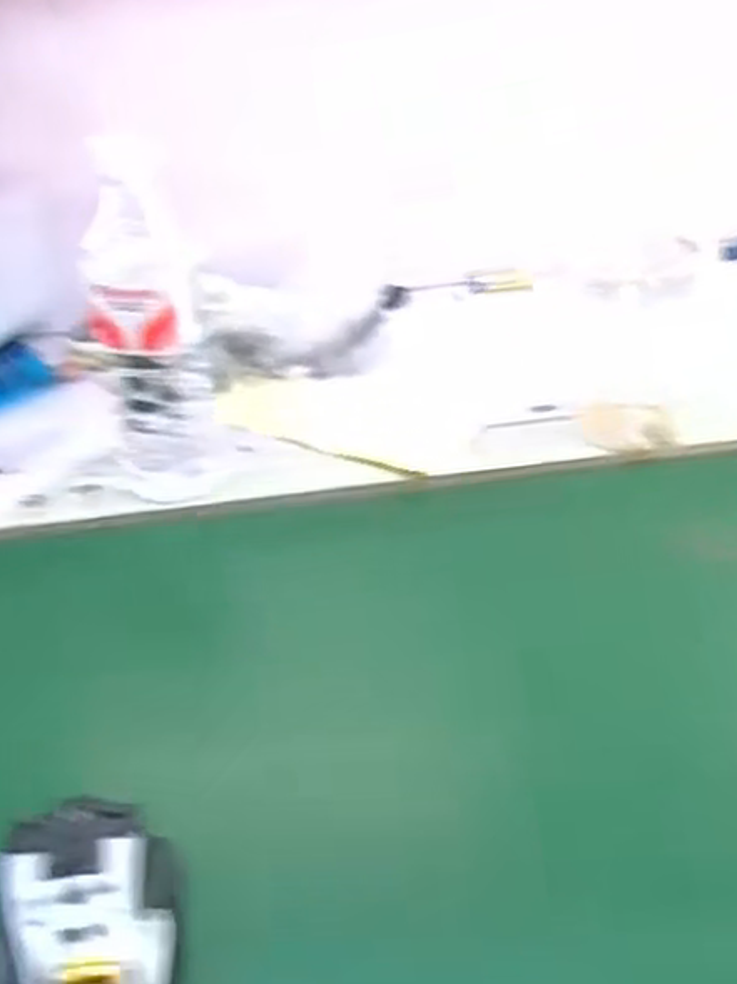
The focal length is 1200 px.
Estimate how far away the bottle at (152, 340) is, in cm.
72.6
